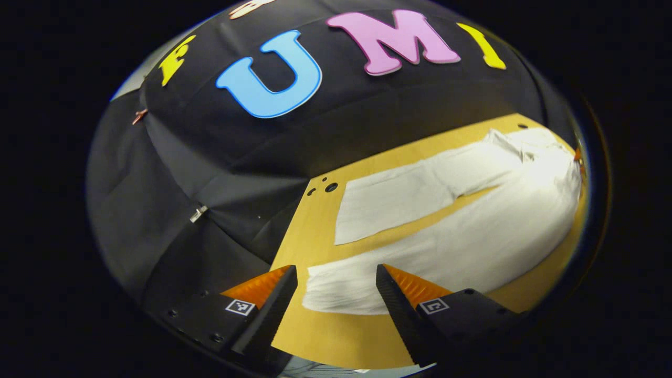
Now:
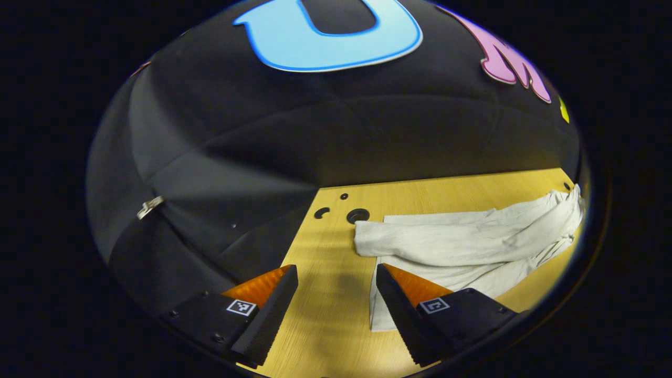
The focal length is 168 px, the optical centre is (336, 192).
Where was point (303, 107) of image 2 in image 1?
[280, 134]
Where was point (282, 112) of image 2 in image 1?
[271, 139]
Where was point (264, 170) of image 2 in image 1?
[271, 175]
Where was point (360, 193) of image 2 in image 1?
[334, 175]
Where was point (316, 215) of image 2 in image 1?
[308, 194]
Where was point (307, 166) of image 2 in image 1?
[296, 166]
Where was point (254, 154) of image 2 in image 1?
[262, 166]
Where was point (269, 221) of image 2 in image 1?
[282, 209]
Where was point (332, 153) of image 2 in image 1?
[306, 154]
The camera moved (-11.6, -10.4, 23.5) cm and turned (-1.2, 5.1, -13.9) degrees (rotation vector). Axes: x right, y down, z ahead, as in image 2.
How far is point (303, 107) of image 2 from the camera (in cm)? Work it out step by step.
Same point in image 1: (280, 134)
Lens distortion: too large to triangulate
Estimated depth ≈ 27.1 cm
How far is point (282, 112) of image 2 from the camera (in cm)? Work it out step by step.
Same point in image 1: (271, 139)
Lens distortion: too large to triangulate
Estimated depth ≈ 28.0 cm
